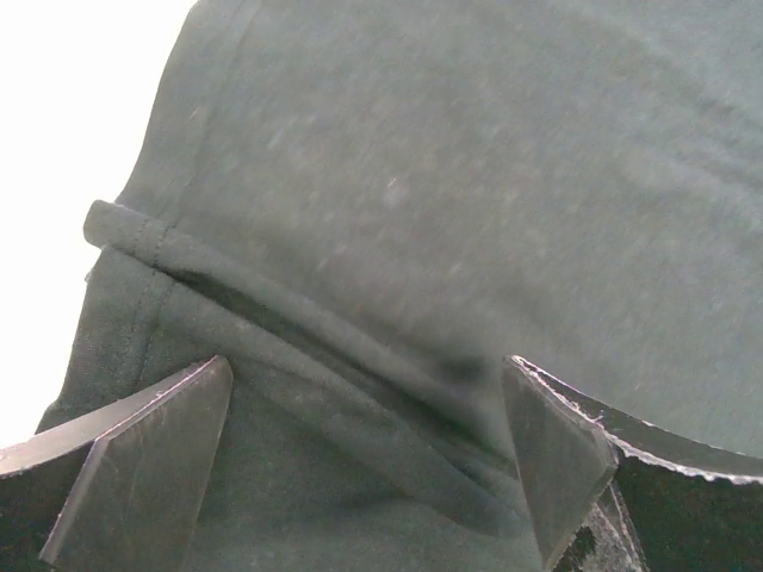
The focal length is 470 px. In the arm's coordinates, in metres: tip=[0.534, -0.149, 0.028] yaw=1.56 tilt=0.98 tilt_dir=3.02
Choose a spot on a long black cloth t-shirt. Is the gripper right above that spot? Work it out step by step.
Long black cloth t-shirt: pixel (383, 197)
Where the gripper would land: (361, 366)
Error right in the picture ≈ 0.007 m
Error up in the picture ≈ 0.058 m
Picture right, in the arm's axes = (cos(yaw), sin(yaw)) = (cos(1.56), sin(1.56)) = (0.011, 1.000)
Picture up, in the arm's axes = (-sin(yaw), cos(yaw)) = (-1.000, 0.011)
Move = error right × picture right + error up × picture up = 0.007 × (0.011, 1.000) + 0.058 × (-1.000, 0.011) = (-0.058, 0.008) m
New position = tip + move = (0.534, -0.149) + (-0.058, 0.008) = (0.476, -0.141) m
Distance to move = √((-0.058)² + 0.008²) = 0.059 m
Lined up (within 0.02 m)? 0.059 ≥ 0.02, so no
